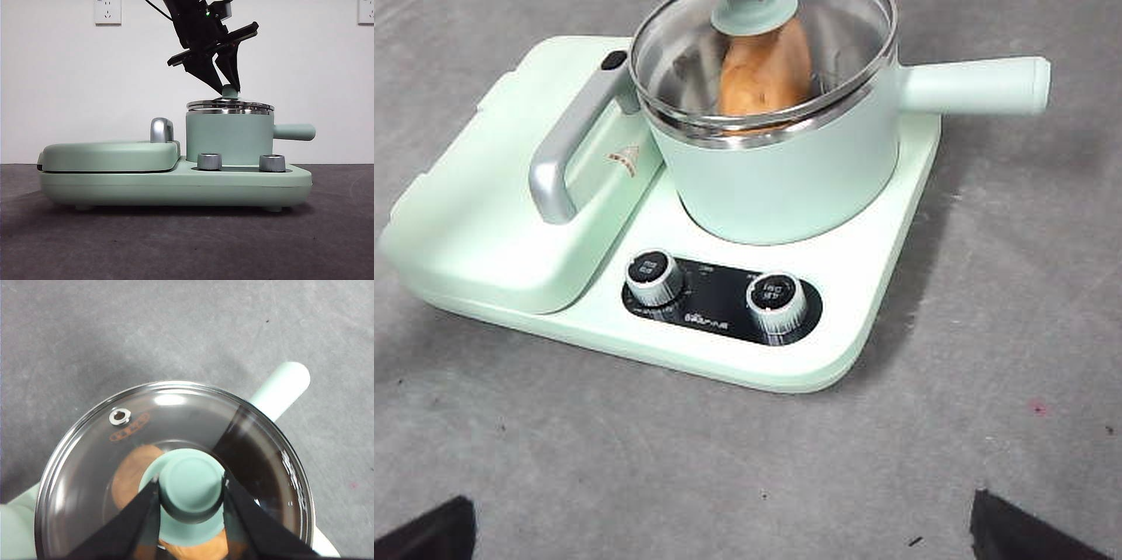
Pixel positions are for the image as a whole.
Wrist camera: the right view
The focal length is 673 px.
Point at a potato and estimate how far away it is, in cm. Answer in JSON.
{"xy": [759, 70], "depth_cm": 39.3}
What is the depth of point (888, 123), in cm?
40.4
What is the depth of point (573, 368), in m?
0.490
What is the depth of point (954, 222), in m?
0.478
